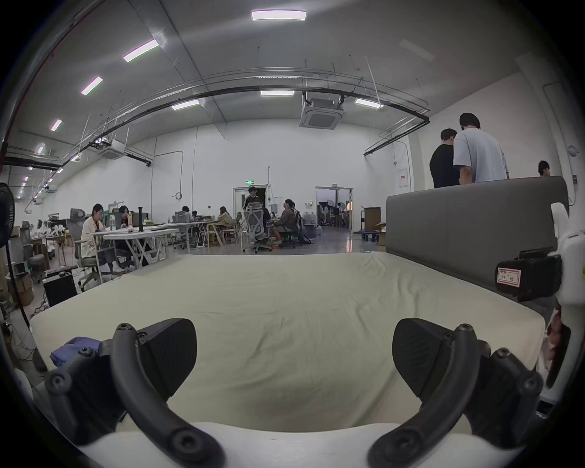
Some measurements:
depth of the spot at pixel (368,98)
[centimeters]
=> 308cm.
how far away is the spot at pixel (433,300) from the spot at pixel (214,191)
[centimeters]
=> 776cm.
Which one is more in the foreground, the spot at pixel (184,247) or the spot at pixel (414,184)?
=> The spot at pixel (184,247).
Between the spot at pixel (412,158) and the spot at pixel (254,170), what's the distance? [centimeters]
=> 697cm.
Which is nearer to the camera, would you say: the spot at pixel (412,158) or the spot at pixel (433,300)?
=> The spot at pixel (433,300).
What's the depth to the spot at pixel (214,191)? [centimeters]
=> 685cm.
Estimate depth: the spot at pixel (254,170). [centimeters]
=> 694cm.
